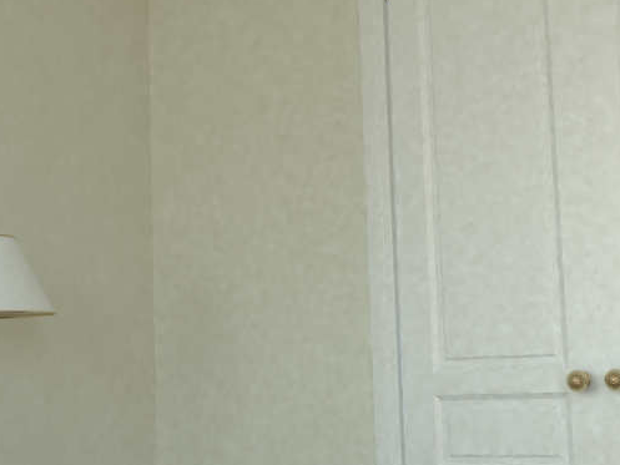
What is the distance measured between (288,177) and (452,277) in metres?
0.75

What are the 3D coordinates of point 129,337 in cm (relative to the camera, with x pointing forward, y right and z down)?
(423, -68, 40)

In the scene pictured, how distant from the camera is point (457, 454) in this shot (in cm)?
369

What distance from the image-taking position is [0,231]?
12.2 feet

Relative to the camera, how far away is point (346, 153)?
3.99 meters

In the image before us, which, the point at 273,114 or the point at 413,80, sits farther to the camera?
the point at 273,114

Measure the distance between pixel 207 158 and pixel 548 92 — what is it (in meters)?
1.37

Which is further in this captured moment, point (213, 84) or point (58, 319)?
point (213, 84)

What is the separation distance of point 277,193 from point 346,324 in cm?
57

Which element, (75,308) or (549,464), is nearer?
(549,464)

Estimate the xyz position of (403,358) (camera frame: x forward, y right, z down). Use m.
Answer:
(3.82, 0.32, 0.44)

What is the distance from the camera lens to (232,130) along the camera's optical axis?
4249mm

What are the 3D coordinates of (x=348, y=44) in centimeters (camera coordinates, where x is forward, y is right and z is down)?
(402, 14, -68)

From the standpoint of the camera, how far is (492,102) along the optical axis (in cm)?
373

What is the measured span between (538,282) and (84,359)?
1633 mm

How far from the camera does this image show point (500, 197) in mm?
3685

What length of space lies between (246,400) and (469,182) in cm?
117

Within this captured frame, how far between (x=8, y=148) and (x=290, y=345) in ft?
3.91

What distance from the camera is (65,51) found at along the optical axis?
13.4 feet

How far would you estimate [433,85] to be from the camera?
3850mm

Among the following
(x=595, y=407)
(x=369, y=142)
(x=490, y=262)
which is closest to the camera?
(x=595, y=407)

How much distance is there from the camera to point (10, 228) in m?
3.77

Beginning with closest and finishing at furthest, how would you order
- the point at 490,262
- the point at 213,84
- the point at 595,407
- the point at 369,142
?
the point at 595,407 → the point at 490,262 → the point at 369,142 → the point at 213,84
